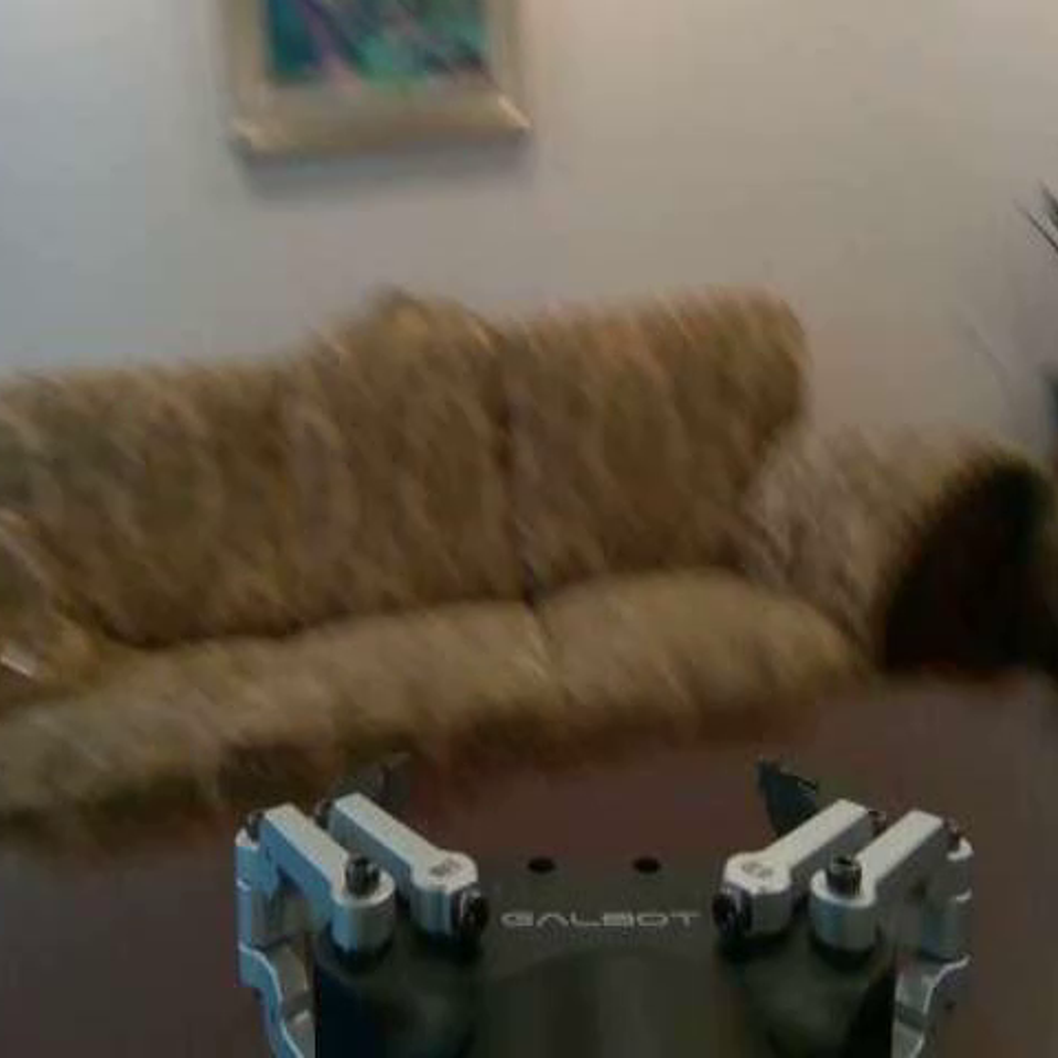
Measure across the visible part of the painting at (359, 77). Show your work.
Actual size ≈ 74.0 cm
Edges: (232, 77), (516, 77)
Apparent size = 516 − 232 = 284 px
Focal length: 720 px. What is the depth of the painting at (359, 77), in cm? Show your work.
Distance = focal length × actual size ÷ apparent size = 720 × 74.0 ÷ 284 = 187.6 cm
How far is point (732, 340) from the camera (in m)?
1.739
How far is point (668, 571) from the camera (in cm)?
167.3
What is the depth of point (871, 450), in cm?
133.5
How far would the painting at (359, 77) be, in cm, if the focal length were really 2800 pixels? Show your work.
Distance = focal length × actual size ÷ apparent size = 2800 × 74.0 ÷ 284 = 729.6 cm
